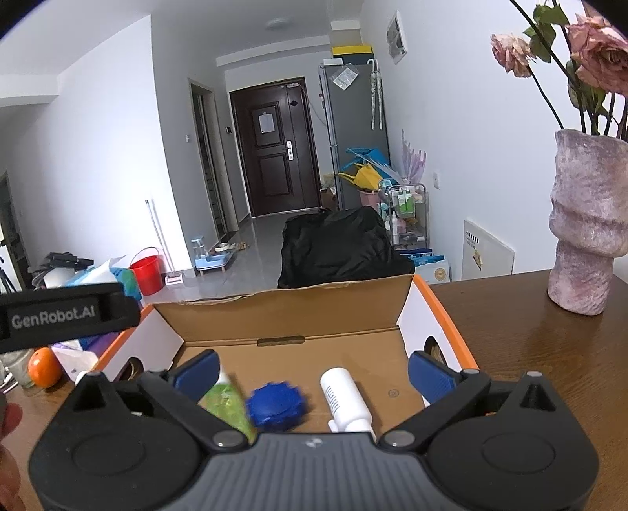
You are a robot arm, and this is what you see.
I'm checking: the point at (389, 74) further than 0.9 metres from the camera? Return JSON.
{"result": true}
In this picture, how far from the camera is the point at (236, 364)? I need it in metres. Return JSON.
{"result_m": 0.32}
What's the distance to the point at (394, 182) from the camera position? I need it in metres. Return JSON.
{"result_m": 2.01}
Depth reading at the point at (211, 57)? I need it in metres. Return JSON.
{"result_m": 3.06}
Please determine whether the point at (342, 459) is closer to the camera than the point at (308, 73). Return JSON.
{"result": true}
